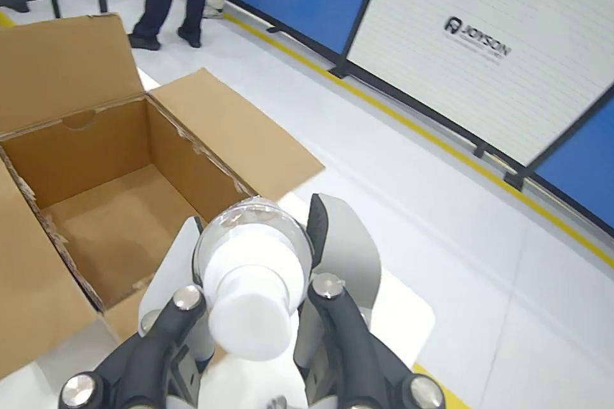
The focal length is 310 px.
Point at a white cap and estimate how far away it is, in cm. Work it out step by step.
Pixel: (253, 275)
Edge pixels: (234, 355), (268, 232)
Span in the image = sqrt((268 - 234)^2 + (355 - 232)^2) = 128 px
Physical span ≈ 3.4 cm
Distance = focal length * physical span / span in the image = 310 * 3.4 / 128 = 8.2 cm
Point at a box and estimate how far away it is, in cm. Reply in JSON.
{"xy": [39, 230], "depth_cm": 32.2}
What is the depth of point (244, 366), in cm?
42.9
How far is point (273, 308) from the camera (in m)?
0.074
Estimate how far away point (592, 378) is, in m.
1.252
